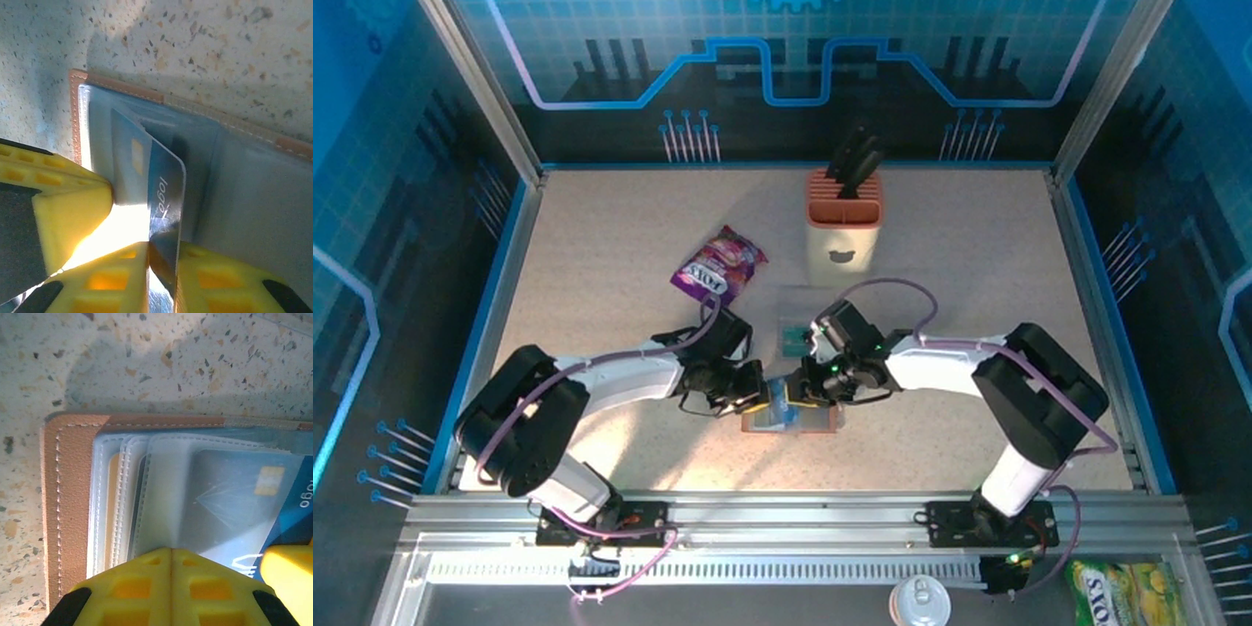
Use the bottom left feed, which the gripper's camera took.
(1) In this wrist-cam shot, is the holder at [66, 509] on the left or the right side of the fingers?
Solution: left
(2) How far is the fingertip position from the blue card at [304, 502], in inches?
Solution: 2 inches
(3) What's the distance from my viewpoint to the holder at [66, 509], in inches?
Solution: 3 inches
